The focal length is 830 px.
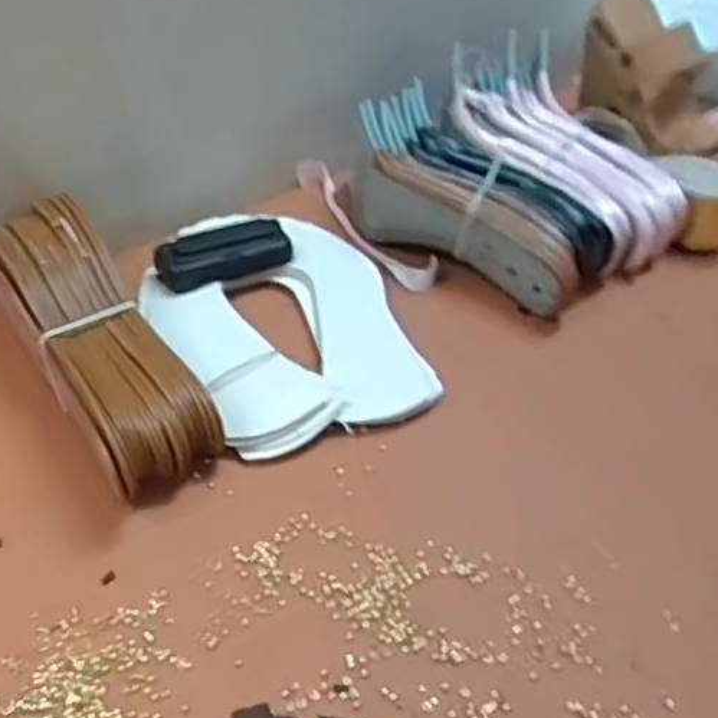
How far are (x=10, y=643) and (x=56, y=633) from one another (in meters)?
0.026

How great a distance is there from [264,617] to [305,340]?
22.8 centimetres

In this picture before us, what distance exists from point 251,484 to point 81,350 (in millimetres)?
140

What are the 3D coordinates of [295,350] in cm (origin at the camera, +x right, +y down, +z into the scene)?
(-5.1, -0.6, 61.7)

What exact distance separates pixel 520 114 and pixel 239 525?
0.433m

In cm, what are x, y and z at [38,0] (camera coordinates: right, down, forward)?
(-22.8, -25.3, 55.9)

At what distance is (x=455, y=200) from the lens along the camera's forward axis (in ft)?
2.148

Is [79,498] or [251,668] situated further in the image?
[79,498]

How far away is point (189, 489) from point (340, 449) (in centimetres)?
10.1

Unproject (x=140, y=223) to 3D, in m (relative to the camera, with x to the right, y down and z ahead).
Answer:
(-0.193, -0.118, 0.703)

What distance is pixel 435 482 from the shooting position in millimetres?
548

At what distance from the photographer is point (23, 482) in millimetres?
504

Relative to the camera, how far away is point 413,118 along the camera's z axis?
72.2 cm

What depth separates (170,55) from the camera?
66.7 cm

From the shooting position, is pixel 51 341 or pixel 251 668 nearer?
pixel 251 668

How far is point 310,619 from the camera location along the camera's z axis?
455mm

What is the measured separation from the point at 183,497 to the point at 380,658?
0.155m

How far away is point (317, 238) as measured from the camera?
680mm

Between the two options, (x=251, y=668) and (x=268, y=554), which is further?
(x=268, y=554)

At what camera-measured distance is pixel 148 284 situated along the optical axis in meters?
0.644

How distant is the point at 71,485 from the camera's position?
0.509m
